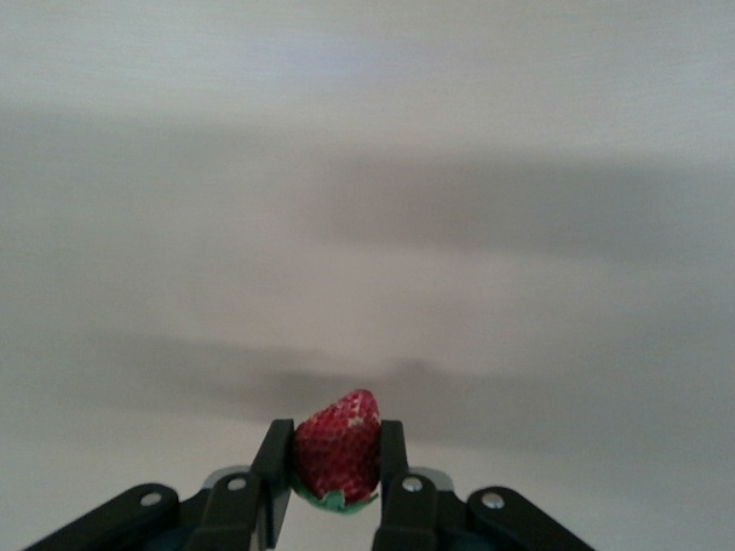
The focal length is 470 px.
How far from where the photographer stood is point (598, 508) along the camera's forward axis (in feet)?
0.693

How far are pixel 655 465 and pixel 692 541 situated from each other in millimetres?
50

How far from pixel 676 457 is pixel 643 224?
10.8cm

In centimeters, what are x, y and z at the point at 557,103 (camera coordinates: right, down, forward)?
(6.3, -5.7, 15.5)

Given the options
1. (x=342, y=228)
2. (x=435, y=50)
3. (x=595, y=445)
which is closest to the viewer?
(x=435, y=50)

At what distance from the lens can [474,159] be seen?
16.3 cm

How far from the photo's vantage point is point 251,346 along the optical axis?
0.192 m

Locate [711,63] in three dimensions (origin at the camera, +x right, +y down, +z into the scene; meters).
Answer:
(0.110, -0.068, 0.149)

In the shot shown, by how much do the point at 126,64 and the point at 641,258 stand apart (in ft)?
0.638

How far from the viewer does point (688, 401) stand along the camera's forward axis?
0.191m

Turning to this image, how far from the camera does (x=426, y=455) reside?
0.206m

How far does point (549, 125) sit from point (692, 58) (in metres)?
0.047

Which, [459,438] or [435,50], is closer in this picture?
[435,50]

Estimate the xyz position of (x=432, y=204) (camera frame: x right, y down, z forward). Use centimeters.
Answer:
(2.4, -2.6, 16.9)

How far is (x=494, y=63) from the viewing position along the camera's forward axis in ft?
0.499

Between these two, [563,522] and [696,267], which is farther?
[563,522]

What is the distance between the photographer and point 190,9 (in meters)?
0.151

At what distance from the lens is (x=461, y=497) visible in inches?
8.38

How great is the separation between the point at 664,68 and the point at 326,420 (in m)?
0.156

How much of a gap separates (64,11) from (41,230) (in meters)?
0.079

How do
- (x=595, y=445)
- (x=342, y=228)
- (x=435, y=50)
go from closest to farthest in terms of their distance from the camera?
(x=435, y=50) < (x=342, y=228) < (x=595, y=445)

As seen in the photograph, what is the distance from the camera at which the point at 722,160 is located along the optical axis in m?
0.159

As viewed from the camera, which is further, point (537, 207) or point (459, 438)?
point (459, 438)
